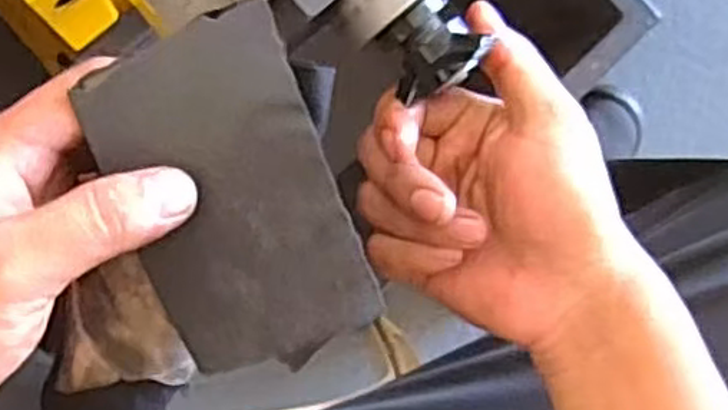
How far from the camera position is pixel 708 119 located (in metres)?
1.062

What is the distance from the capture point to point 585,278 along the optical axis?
1.203 feet

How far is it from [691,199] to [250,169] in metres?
0.319

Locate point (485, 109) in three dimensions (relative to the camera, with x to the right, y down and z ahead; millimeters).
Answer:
(52, -41, 393)

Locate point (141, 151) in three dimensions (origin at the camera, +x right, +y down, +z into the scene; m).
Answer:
(-0.072, -0.017, 0.295)

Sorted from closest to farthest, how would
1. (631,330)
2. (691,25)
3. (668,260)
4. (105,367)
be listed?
(105,367) → (631,330) → (668,260) → (691,25)

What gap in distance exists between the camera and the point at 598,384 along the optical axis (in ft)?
1.211

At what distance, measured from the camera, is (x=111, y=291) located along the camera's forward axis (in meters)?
0.315

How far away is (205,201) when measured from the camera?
0.974ft

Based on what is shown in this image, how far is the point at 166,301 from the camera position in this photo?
1.016 ft

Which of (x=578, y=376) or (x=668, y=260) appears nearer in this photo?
(x=578, y=376)

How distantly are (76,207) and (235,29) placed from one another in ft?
0.240

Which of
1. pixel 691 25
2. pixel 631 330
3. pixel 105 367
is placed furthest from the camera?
pixel 691 25

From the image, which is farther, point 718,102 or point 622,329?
point 718,102

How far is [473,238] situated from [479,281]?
0.022 meters

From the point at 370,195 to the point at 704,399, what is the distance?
155 mm

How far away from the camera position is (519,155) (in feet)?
1.188

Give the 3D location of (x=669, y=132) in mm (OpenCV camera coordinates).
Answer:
(348, -82, 1052)

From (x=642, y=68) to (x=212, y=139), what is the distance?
0.838 m

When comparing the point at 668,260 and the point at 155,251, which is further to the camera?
the point at 668,260

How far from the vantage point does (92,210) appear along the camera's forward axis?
269mm

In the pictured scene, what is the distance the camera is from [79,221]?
0.266 meters
